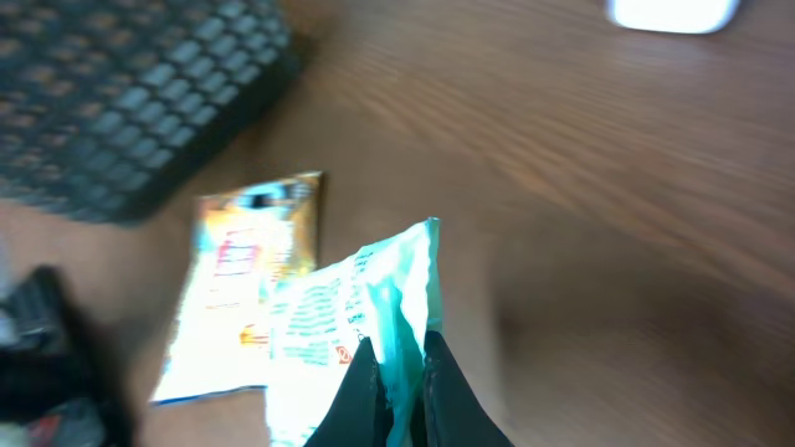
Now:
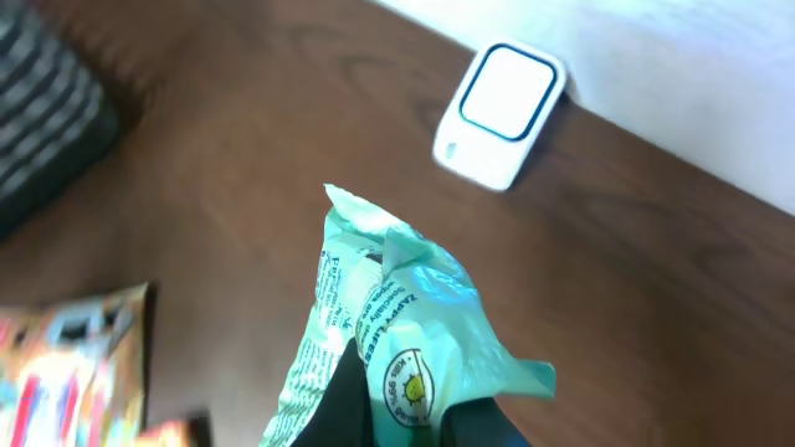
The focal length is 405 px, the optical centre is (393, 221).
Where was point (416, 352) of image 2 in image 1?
moved
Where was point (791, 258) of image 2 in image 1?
out of view
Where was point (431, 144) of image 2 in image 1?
[603, 11]
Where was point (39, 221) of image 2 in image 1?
[237, 140]
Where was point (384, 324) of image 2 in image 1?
moved
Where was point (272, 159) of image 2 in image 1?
[431, 59]
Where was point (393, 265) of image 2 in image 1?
moved
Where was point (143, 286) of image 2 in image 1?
[317, 172]
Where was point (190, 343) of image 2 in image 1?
[358, 216]
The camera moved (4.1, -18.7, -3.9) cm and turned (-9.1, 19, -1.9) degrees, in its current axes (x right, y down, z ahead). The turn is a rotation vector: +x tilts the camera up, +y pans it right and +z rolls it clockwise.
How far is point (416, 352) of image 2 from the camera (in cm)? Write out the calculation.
Match in image 1: it moved, so can't triangulate
Depth by eye ≈ 7.6 cm
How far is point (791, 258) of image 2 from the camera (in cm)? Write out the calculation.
Match in image 1: out of view, so can't triangulate
Depth by eye ≈ 39.5 cm
